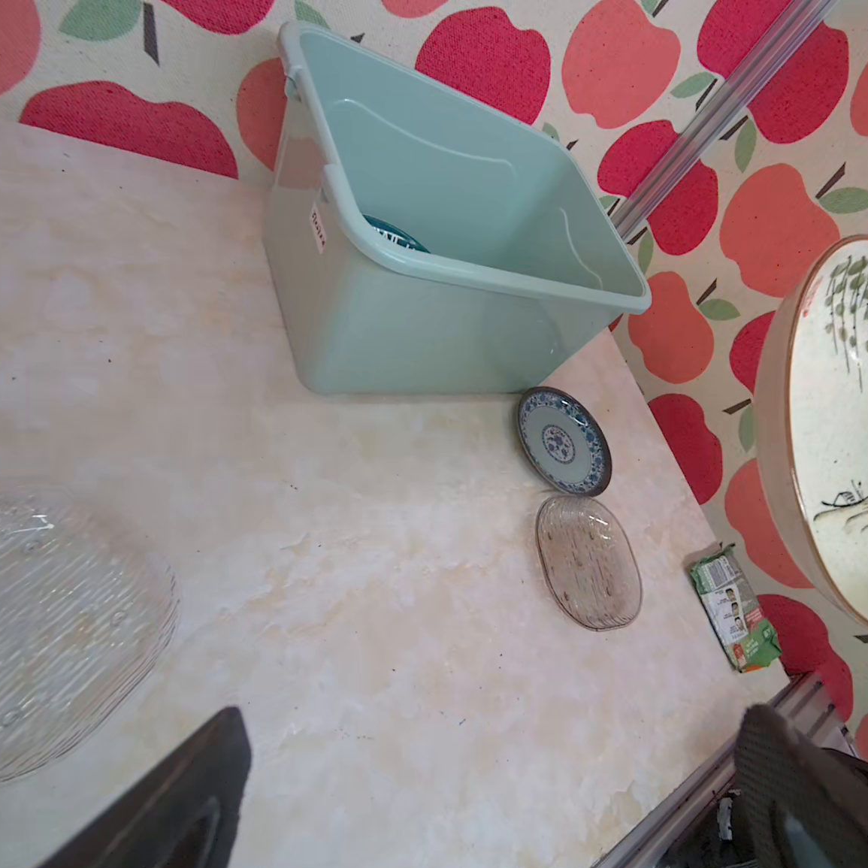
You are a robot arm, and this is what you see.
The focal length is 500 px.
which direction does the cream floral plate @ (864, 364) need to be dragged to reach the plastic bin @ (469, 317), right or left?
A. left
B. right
A
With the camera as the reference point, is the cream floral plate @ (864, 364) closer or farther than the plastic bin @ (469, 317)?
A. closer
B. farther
A
